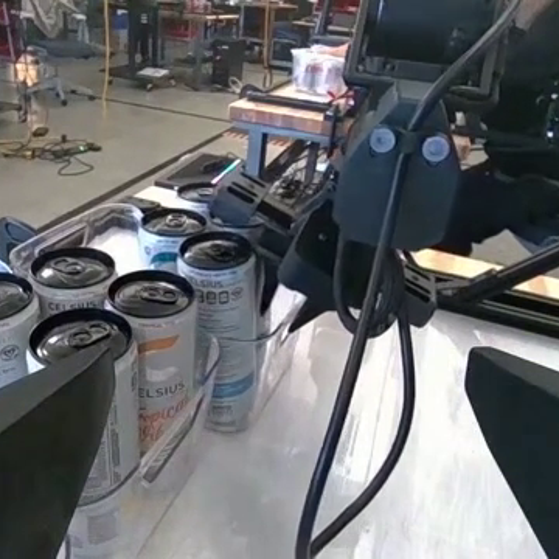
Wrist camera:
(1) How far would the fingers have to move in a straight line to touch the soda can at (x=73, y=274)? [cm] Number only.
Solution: 25.7
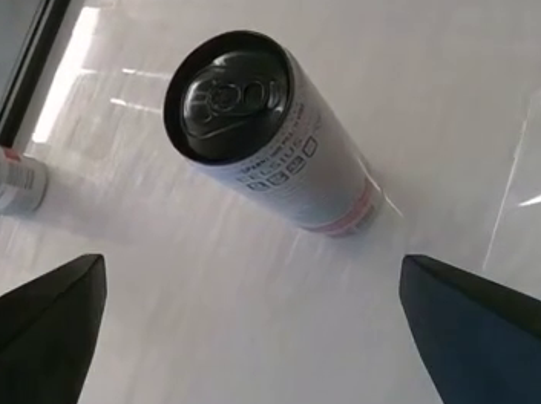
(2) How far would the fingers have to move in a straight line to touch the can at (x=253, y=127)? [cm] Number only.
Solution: 8.1
